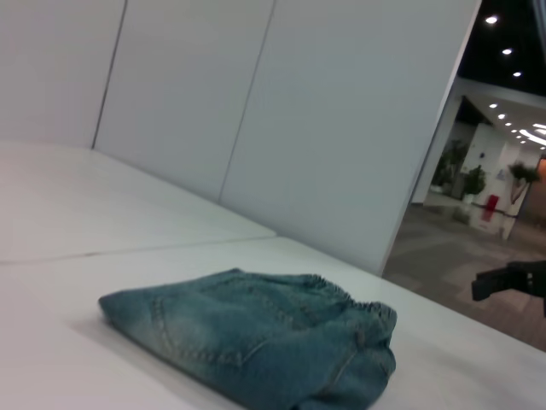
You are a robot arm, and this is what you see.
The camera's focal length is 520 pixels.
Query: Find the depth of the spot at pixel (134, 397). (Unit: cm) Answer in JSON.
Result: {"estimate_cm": 38.0}
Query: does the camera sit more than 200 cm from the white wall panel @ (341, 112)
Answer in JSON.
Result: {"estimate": false}
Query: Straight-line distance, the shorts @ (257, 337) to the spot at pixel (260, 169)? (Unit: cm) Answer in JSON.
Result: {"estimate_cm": 69.5}
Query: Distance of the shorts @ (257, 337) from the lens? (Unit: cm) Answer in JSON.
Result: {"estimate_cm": 43.7}
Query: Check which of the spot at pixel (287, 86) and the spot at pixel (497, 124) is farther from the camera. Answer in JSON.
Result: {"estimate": "spot at pixel (497, 124)"}
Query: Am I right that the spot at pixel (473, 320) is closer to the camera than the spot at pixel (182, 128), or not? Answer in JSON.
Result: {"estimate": true}
